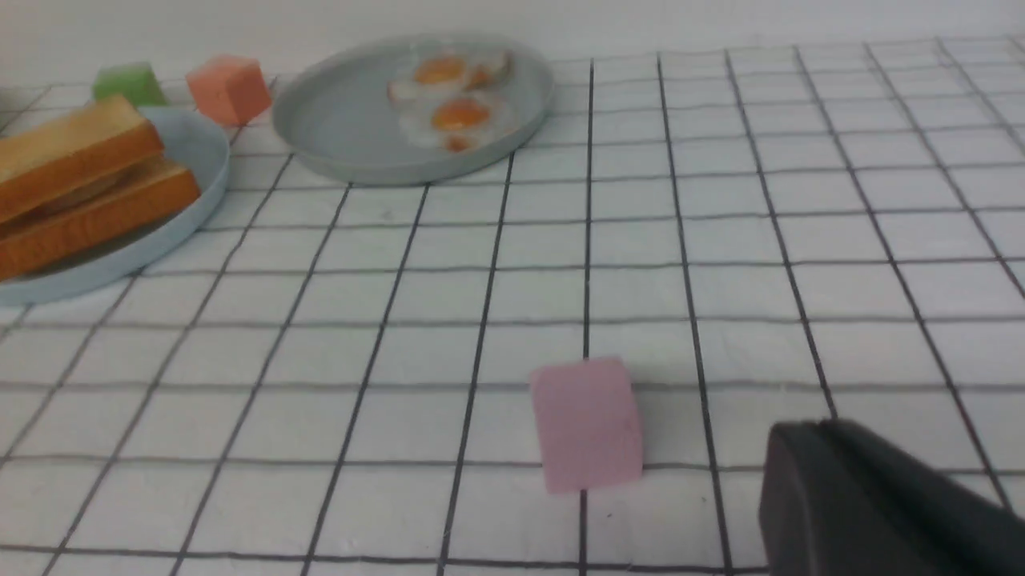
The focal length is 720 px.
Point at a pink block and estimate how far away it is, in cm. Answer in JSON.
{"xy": [585, 406], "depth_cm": 25.0}
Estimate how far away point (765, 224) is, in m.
0.377
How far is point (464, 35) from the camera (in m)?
0.543
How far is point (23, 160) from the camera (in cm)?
38.4
